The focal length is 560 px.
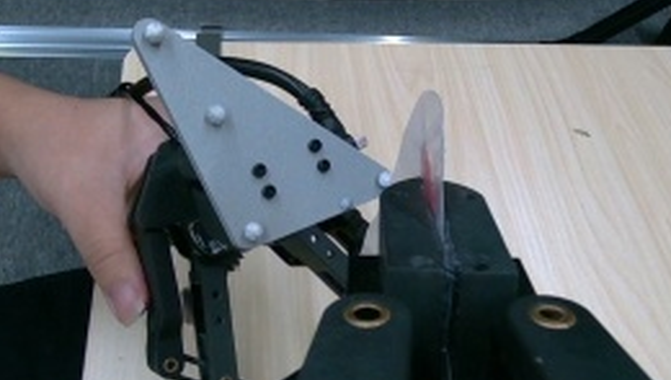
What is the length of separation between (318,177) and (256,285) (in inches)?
8.07

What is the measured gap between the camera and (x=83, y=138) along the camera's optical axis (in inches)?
9.54

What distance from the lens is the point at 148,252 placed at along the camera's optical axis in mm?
215

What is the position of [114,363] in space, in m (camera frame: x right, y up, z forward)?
(-0.128, -0.101, 0.336)

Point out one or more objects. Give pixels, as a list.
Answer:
- pouch (421, 171)

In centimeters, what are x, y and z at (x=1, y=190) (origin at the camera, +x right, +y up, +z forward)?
(-61.9, 0.0, 108.9)

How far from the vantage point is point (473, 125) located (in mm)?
462

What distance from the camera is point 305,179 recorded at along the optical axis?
0.18 metres

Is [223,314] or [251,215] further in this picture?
[223,314]

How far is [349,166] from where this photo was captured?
0.19 meters

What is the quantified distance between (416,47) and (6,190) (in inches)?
35.74

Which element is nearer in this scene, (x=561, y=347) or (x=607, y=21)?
(x=561, y=347)

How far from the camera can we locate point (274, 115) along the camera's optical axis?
173 millimetres

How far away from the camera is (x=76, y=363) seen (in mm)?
404

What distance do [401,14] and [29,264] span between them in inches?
38.12

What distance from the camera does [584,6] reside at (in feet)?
4.85

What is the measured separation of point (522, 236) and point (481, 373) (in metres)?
0.35

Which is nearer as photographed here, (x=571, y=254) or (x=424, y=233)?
(x=424, y=233)
